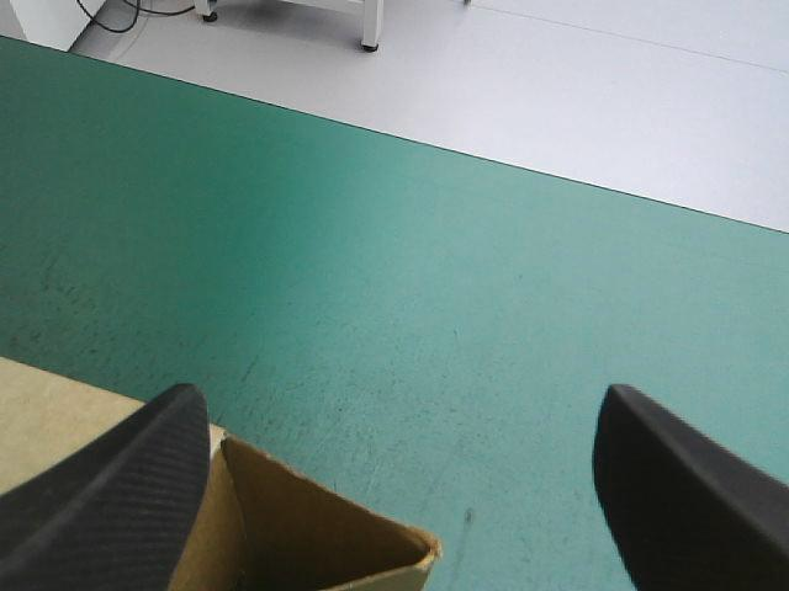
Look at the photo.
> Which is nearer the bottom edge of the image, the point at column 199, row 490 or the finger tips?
The point at column 199, row 490 is closer to the bottom edge than the finger tips.
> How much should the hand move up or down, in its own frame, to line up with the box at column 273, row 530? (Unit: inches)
It's 6.2in down.
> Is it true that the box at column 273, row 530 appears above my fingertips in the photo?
No.
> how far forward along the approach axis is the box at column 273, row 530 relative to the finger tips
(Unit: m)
That'd be 0.136m.
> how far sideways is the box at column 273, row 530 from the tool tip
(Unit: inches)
2.4in to the left, roughly.
